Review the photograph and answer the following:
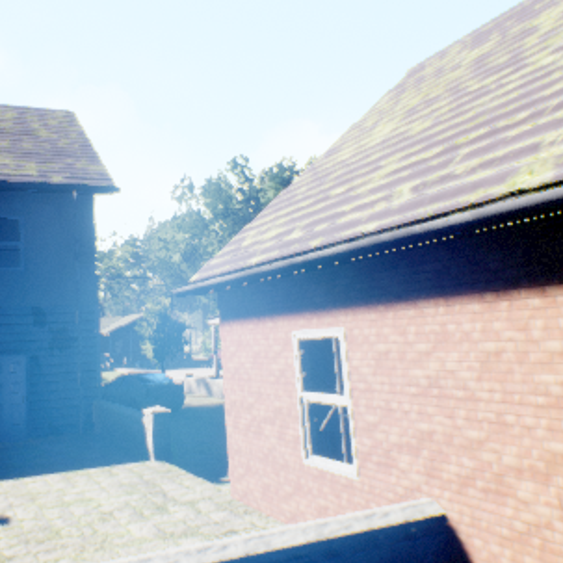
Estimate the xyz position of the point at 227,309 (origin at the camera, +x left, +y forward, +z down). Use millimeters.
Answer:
(871, 9129, 414)

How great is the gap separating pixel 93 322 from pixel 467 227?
13.5m

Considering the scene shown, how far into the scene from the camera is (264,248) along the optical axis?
8.19 metres

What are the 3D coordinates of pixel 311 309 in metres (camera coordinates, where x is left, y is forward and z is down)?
(-0.30, 7.27, 0.32)

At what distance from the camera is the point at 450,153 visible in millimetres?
6353

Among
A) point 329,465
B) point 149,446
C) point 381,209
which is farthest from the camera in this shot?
point 149,446

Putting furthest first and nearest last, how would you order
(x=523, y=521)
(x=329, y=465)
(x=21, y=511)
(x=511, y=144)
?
(x=21, y=511)
(x=329, y=465)
(x=511, y=144)
(x=523, y=521)

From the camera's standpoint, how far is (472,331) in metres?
5.32

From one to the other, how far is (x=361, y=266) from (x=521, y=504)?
2.55m

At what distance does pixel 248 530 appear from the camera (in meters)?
7.59

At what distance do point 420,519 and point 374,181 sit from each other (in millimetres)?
3749

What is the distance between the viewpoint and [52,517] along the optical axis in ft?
26.7

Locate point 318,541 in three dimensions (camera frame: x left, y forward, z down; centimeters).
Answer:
(-25, 493, 204)

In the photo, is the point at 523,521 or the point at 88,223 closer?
the point at 523,521

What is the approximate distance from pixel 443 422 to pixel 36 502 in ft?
21.4

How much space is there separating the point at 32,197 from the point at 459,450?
1395 centimetres

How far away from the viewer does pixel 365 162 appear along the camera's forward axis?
28.0ft

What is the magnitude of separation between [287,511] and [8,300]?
10770 millimetres

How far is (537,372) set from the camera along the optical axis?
191 inches

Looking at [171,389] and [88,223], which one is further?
[171,389]

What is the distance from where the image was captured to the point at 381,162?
7.91 meters

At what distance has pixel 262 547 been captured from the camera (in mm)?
4697

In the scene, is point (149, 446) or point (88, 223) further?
point (88, 223)
